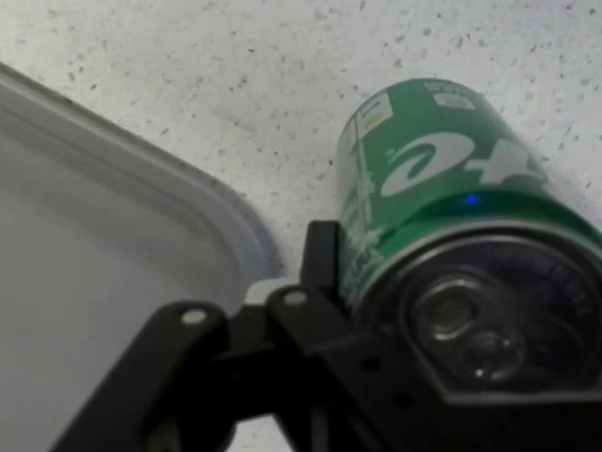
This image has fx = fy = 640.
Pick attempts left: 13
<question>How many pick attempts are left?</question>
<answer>13 attempts</answer>
<question>Quick one: depth of the point at (24,342) (inches)? No need to be exact.</question>
<answer>12 in</answer>
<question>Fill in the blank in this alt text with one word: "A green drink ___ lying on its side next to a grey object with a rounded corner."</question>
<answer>Can</answer>
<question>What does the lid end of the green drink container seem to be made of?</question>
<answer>Shiny metal</answer>
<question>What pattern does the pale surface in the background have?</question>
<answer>It is covered in small, dark, scattered speckles.</answer>
<question>how far is it the green can at (442,148) to the point at (24,342)
(Unit: inches) No need to be exact.</question>
<answer>9 in</answer>
